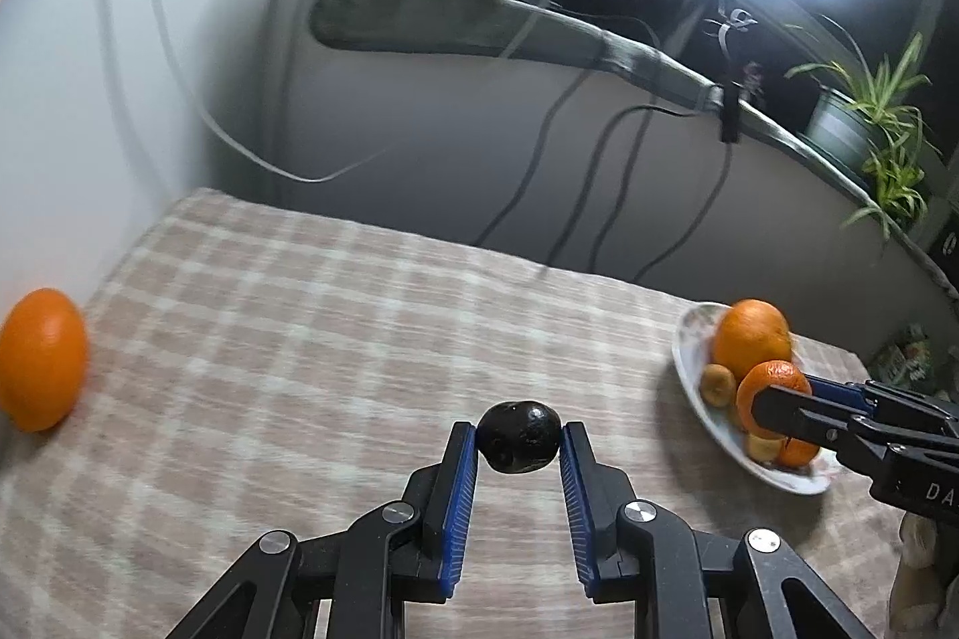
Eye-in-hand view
Check whether the width of the small dark fruit is under 0.4 in. No.
If you measured straight from the large orange at column 752, row 335 to the small dark fruit at column 518, row 435 with a ruler, what would you get (inches)? 8.8
